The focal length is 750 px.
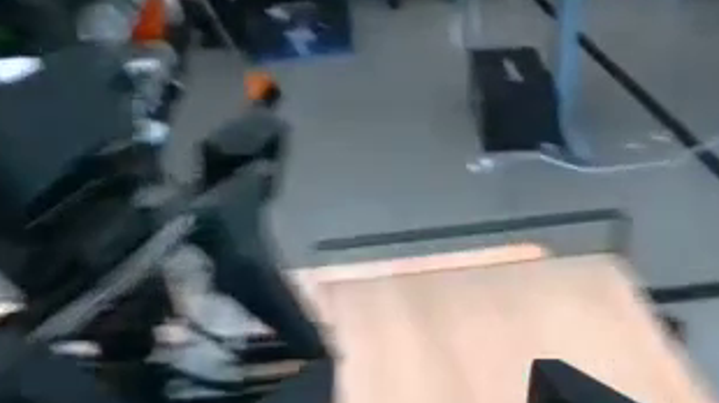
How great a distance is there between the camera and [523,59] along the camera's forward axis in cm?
300.4

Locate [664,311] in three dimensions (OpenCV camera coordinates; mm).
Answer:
(800, 291, 1946)

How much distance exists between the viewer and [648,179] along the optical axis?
2511 millimetres

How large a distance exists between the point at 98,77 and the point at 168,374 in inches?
15.74

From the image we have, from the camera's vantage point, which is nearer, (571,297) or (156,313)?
(571,297)

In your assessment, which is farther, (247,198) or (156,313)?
(156,313)

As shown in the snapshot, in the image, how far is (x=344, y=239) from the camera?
234.8cm

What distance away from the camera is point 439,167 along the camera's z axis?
2699 mm

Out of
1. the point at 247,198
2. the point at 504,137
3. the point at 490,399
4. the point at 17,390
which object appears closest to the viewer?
the point at 17,390

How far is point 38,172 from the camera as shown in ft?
0.768

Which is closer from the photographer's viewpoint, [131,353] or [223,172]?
[223,172]

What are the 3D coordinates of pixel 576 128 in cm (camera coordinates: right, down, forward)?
(80.5, -26.6, 281.4)

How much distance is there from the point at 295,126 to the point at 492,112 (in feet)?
2.661

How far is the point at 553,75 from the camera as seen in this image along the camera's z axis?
2820 mm

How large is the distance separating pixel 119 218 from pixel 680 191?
244.4 centimetres

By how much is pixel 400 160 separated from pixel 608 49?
136.0cm

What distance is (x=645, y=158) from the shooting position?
103.58 inches

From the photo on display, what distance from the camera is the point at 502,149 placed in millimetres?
2776

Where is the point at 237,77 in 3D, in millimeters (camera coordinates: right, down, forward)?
(-562, -565, 3510)

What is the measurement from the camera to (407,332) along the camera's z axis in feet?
1.473

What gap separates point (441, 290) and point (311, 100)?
2.859 meters

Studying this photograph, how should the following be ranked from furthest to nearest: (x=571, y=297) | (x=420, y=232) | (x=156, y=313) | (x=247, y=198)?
(x=420, y=232)
(x=156, y=313)
(x=571, y=297)
(x=247, y=198)

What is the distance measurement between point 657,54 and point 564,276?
3264 millimetres
